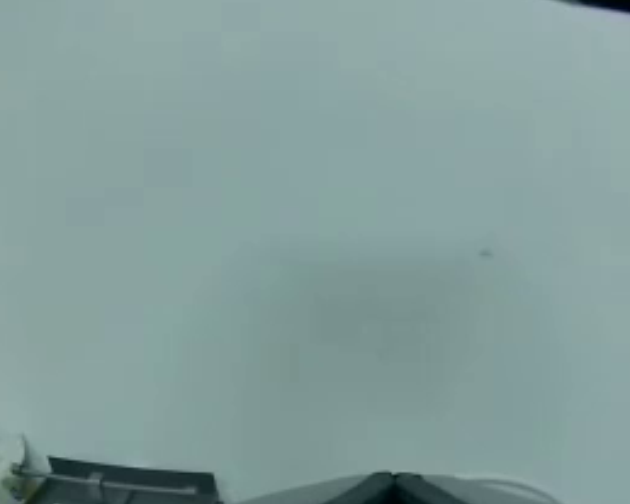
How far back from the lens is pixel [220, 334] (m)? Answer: 0.508m
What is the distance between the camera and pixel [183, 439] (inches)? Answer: 19.6in
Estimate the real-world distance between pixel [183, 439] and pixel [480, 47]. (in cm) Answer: 77.1cm
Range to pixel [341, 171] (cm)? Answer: 52.1cm
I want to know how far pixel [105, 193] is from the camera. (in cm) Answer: 52.8cm
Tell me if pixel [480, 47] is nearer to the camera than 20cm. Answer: No
